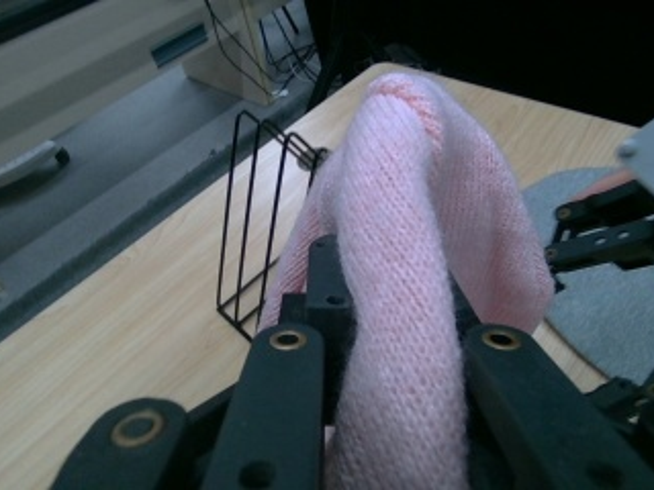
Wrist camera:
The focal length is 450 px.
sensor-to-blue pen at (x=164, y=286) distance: Blue pen not visible
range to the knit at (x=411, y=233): 0.084m
